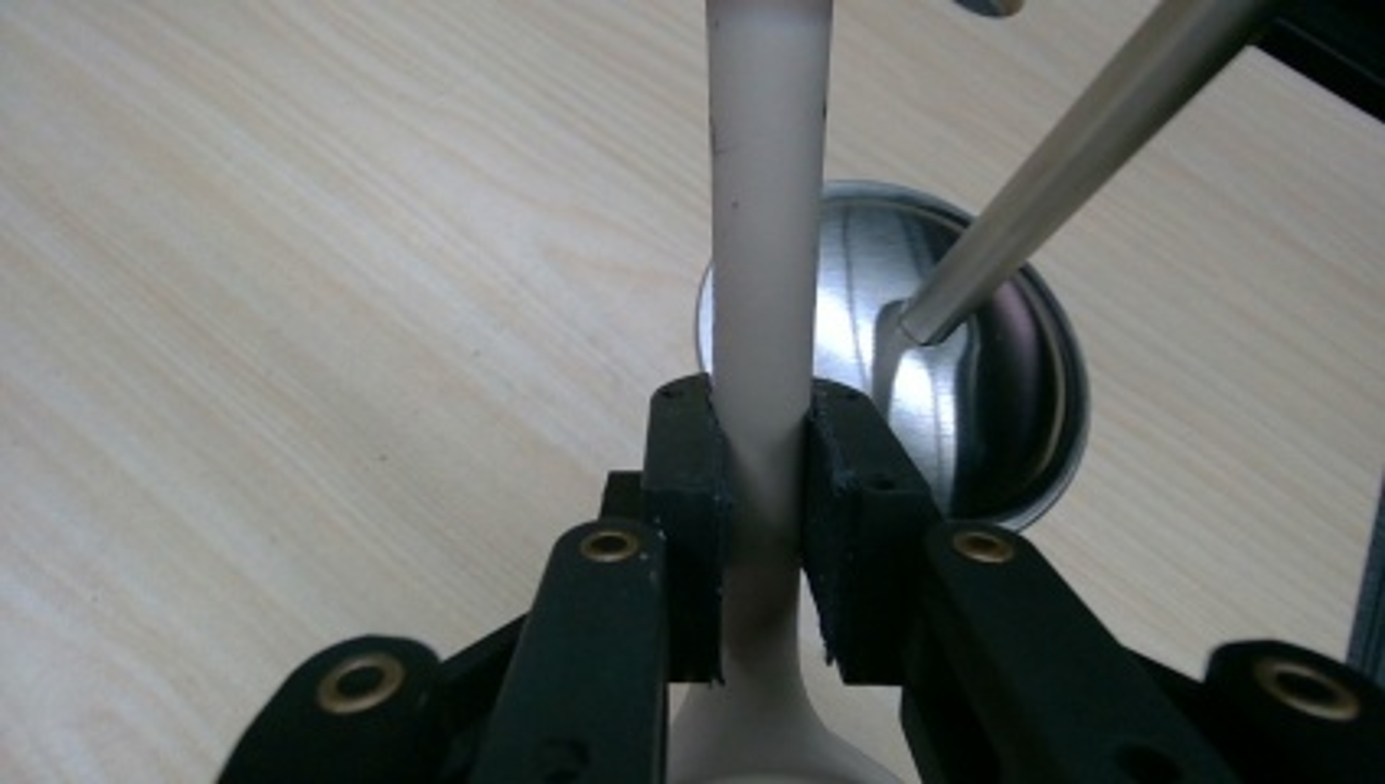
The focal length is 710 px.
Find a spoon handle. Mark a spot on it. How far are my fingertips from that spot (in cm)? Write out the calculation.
Where the fingertips would meet: pixel (747, 432), depth ≈ 11.2 cm
Spoon handle: pixel (1193, 34), depth ≈ 13.1 cm
Ahead = object depth − fingertip depth = 13.1 − 11.2 = 1.9 cm
Right of the fingertips ≈ 8.4 cm
Down from the fingertips ≈ -7.3 cm
Total distance = √(ahead² + right² + down²) = √(1.9² + 8.4² + (-7.3)²) = 11.3 cm
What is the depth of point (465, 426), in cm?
21.8
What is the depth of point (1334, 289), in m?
0.313
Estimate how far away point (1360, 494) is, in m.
0.269
